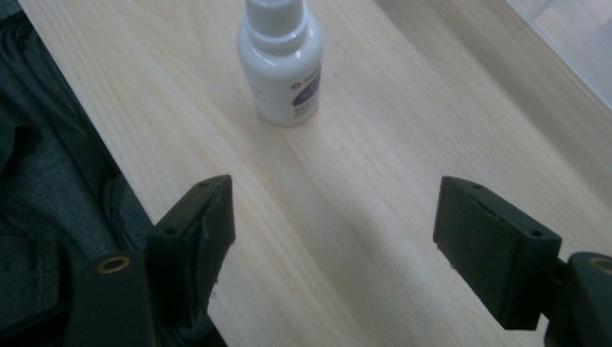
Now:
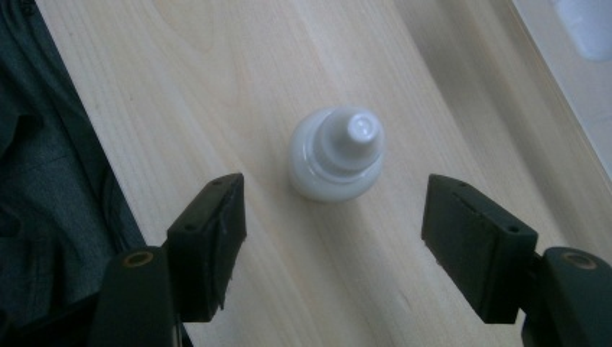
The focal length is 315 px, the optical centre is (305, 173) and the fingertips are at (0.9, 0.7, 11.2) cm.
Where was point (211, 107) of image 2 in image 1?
[180, 62]
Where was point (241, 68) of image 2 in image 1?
[203, 25]
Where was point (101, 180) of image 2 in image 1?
[100, 184]
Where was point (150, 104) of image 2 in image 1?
[126, 69]
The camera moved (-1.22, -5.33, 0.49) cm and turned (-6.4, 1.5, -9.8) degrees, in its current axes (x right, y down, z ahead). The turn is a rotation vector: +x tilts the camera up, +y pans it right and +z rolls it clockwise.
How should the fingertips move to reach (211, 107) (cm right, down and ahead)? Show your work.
Match in image 1: (180, 62)
Lens distortion: small
Corrected for the turn = (180, 62) rotated by (6.4, -1.5, 9.8) degrees = (189, -3)
Disparity in y = -3 - 107 = -110 px
Pixels from centre = -3 - 173 = -176 px
Depth = (focal length * move down - pixels from centre * move ahead) / disparity = (315 * (-5.33) - (-176) * 0.49) / (-110) = (-1678.95 - (-86.24)) / (-110) = -1592.71 / (-110) = 14.5 cm
Right of the camera = (x - centre x) * depth / focal length = (211 - 305) * 14.5 / 315 = -4.3 cm
Down from the camera = (y - centre y) * depth / focal length = (107 - 173) * 14.5 / 315 = -3.0 cm
From the fingertips = (right, down, depth) - fingertips = (-4.3, -3.0, 14.5) - (0.9, 0.7, 11.2) = (-5.2, -3.7, 3.3) cm
Between the fingers? no
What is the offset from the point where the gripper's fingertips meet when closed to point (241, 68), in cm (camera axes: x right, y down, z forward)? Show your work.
Match in image 1: (203, 25)
Lens distortion: small
Corrected for the turn = (203, 25) rotated by (6.4, -1.5, 9.8) degrees = (219, -39)
Disparity in y = -39 - 68 = -107 px
Pixels from centre = -39 - 173 = -212 px
Depth = (focal length * move down - pixels from centre * move ahead) / disparity = (315 * (-5.33) - (-212) * 0.49) / (-107) = (-1678.95 - (-103.88)) / (-107) = -1575.07 / (-107) = 14.7 cm
Right of the camera = (x - centre x) * depth / focal length = (241 - 305) * 14.7 / 315 = -3.0 cm
Down from the camera = (y - centre y) * depth / focal length = (68 - 173) * 14.7 / 315 = -4.9 cm
From the fingertips = (right, down, depth) - fingertips = (-3.0, -4.9, 14.7) - (0.9, 0.7, 11.2) = (-3.9, -5.6, 3.5) cm
Between the fingers? no
